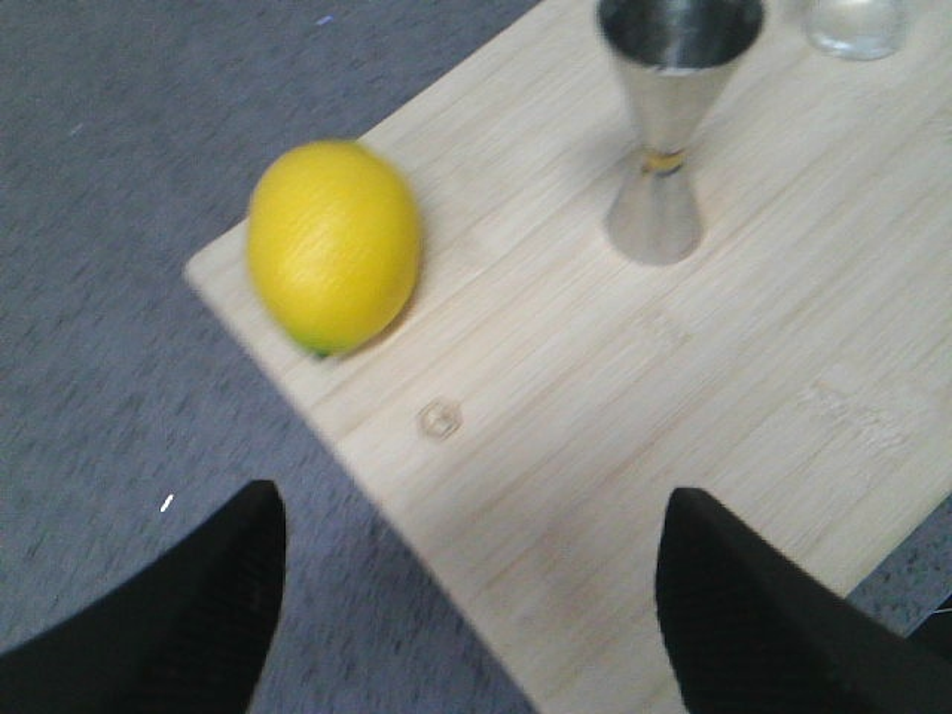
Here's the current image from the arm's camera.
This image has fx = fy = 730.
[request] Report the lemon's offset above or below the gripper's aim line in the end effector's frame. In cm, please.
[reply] 1.9 centimeters up
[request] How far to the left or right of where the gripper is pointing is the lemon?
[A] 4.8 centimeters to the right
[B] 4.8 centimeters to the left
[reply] [B] 4.8 centimeters to the left
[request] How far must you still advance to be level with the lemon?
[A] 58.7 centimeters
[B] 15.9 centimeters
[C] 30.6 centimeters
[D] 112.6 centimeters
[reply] [B] 15.9 centimeters
